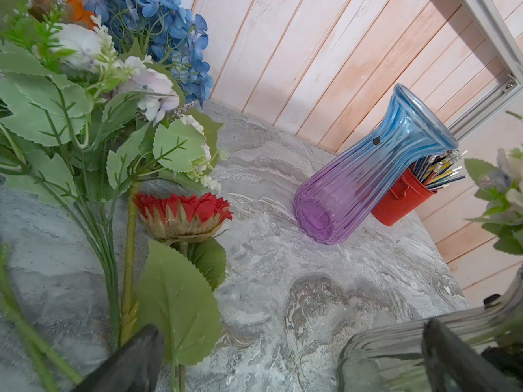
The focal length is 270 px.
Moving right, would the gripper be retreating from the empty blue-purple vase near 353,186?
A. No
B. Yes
A.
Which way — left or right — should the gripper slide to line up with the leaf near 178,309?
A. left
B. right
A.
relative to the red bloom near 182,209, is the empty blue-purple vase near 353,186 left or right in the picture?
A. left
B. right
B.
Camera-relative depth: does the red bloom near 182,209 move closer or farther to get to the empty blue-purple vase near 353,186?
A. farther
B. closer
A.
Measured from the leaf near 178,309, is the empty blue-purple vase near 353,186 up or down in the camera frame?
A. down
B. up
B.
